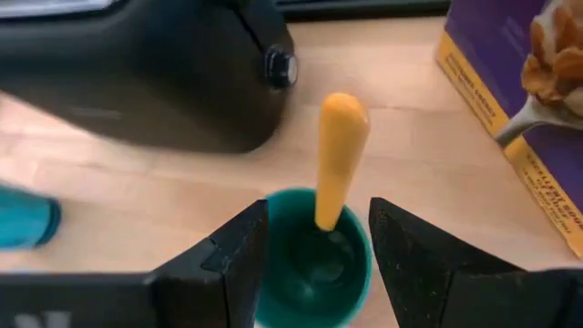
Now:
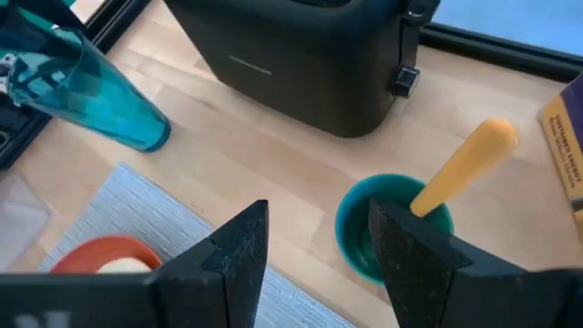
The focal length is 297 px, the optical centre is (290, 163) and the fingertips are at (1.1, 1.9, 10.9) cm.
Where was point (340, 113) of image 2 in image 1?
[213, 128]
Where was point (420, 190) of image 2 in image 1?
[315, 197]
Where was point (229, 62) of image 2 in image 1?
[80, 117]
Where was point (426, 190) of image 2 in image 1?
[319, 196]
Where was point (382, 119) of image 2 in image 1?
[277, 118]
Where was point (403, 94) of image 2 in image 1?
[285, 83]
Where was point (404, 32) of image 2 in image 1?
[245, 17]
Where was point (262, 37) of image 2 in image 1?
[78, 78]
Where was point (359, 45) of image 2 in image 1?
[181, 49]
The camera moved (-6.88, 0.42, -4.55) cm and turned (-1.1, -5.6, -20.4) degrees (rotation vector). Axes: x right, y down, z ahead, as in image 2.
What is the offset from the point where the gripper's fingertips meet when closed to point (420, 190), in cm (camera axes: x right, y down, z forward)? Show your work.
Match in image 1: (315, 197)
Lens distortion: small
Without the rotation = (315, 197) rotated by (1.1, 5.6, 20.4) degrees = (331, 203)
Shift in x = 331 − 420 = -89 px
Pixels from centre = 331 − 290 = 41 px
Depth = (focal length × move right − pixels from centre × move ahead) / shift = (297 × (-6.88) − 41 × (-4.55)) / (-89) = (-2043.36 − (-186.55)) / (-89) = -1856.81 / (-89) = 20.9 cm
Right of the camera = (x − centre x) × depth / focal length = (420 − 290) × 20.9 / 297 = 9.1 cm
Down from the camera = (y − centre y) × depth / focal length = (190 − 163) × 20.9 / 297 = 1.9 cm
Offset = (right, down, depth) − fingertips = (9.1, 1.9, 20.9) − (1.1, 1.9, 10.9) = (8.0, 0.0, 10.0) cm
Is that point where the fingertips would close? no
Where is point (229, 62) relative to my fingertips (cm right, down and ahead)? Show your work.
Match in image 1: (80, 117)
Lens distortion: small
Without the rotation = (80, 117) rotated by (1.1, 5.6, 20.4) degrees = (147, 52)
Shift in x = 147 − 229 = -82 px
Pixels from centre = 147 − 290 = -143 px
Depth = (focal length × move right − pixels from centre × move ahead) / shift = (297 × (-6.88) − (-143) × (-4.55)) / (-82) = (-2043.36 − 650.65) / (-82) = -2694.01 / (-82) = 32.9 cm
Right of the camera = (x − centre x) × depth / focal length = (229 − 290) × 32.9 / 297 = -6.8 cm
Down from the camera = (y − centre y) × depth / focal length = (62 − 163) × 32.9 / 297 = -11.2 cm
Offset = (right, down, depth) − fingertips = (-6.8, -11.2, 32.9) − (1.1, 1.9, 10.9) = (-7.9, -13.1, 22.0) cm
Is that point where the fingertips would close? no
